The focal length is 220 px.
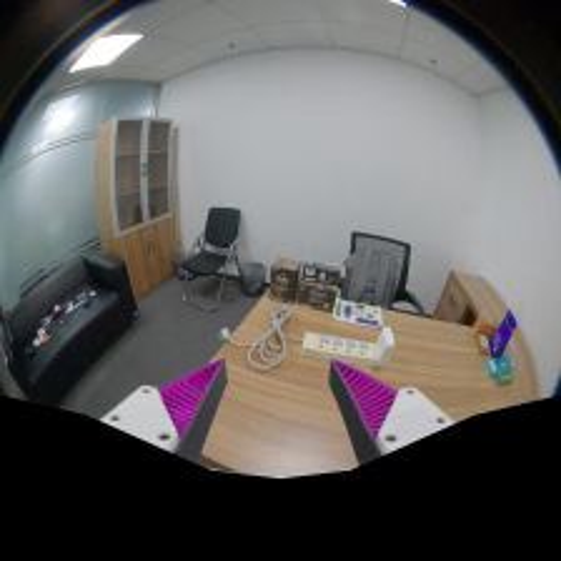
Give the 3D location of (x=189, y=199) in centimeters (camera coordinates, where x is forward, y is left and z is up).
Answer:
(211.0, 99.0, 87.1)

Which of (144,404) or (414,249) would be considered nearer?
(144,404)

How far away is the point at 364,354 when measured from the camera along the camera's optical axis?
1.905ft

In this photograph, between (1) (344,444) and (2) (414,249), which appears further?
(2) (414,249)

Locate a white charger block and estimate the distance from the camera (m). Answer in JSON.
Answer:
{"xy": [386, 346], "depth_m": 0.508}

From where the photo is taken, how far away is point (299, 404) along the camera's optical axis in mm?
468

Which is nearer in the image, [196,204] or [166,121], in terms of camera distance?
[166,121]

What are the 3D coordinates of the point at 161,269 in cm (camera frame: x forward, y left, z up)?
(218.6, 132.8, 11.7)

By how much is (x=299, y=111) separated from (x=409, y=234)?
1404mm

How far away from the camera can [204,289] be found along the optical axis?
2.250 meters

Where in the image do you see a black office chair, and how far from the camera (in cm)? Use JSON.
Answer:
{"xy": [379, 266], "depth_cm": 117.9}

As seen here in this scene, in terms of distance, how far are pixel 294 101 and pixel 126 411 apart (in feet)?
6.720

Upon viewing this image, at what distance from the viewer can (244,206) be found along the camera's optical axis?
77.79 inches

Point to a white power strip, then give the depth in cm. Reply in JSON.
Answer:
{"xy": [346, 344], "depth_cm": 61.6}

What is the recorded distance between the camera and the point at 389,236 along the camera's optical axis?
1.698m

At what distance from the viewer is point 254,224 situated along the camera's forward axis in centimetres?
203.0

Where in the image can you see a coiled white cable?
(271,336)

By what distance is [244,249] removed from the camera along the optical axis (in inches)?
86.16

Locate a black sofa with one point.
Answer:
(66, 314)

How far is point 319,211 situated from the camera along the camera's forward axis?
1.793 metres

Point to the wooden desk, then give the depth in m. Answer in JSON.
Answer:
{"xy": [281, 414], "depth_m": 0.441}

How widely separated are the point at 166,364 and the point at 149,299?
95.1cm

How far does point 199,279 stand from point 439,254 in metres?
2.542
